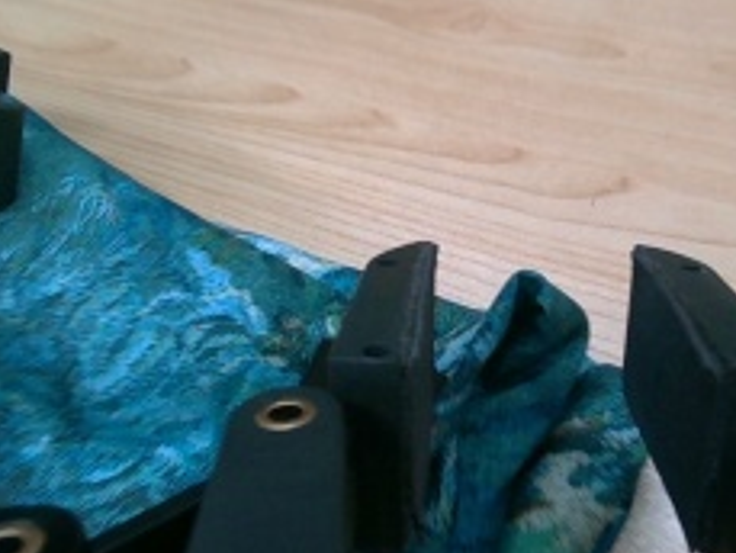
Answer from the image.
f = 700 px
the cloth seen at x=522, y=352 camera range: 4.5 inches.
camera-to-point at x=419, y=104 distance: 9.0 inches.
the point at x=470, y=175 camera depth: 8.1 inches.
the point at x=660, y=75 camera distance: 8.4 inches.
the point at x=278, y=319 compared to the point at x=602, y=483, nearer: The point at x=602, y=483.
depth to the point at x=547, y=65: 9.0 inches.
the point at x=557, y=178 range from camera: 7.7 inches.
